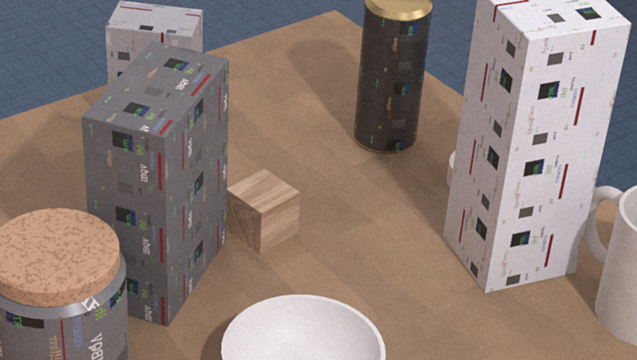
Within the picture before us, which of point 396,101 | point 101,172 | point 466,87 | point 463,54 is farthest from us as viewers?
point 463,54

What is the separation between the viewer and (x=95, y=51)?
2.353 meters

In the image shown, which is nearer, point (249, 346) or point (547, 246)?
point (249, 346)

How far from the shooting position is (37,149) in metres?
1.057

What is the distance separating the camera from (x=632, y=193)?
902 millimetres

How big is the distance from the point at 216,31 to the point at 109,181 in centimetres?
162.2

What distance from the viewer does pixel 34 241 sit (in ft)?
2.650

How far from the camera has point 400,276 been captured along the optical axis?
3.132ft

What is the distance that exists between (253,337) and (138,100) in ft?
0.581

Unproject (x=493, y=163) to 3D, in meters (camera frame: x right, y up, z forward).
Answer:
(0.121, 0.012, 0.894)

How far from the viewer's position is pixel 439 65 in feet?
7.806

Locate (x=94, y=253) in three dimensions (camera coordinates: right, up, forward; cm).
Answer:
(-13.8, -4.6, 80.2)

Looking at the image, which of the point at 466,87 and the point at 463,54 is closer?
the point at 466,87

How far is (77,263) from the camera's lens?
79.3cm

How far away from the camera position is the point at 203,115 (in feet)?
2.823

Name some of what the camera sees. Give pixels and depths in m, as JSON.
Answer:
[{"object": "jar", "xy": [61, 288], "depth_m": 0.775}, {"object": "box", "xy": [532, 136], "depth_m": 0.868}]

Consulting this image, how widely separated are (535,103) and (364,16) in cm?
21.6

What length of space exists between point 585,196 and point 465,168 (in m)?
0.087
